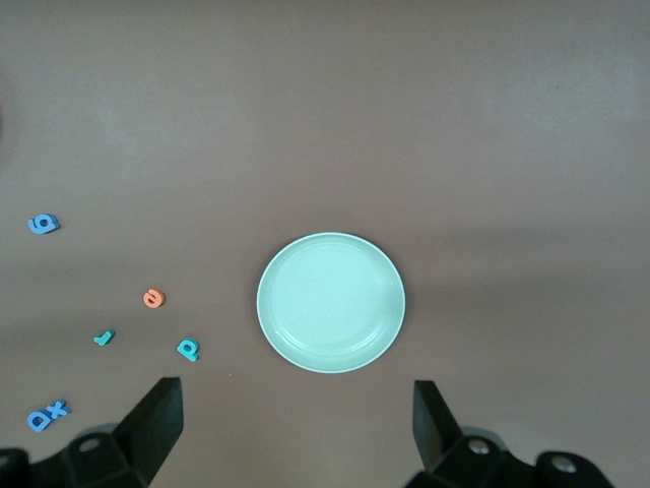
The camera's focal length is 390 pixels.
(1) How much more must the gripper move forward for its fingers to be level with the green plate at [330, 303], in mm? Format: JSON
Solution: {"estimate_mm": 379}
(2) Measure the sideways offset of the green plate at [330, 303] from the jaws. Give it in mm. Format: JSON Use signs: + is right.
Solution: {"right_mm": 19}
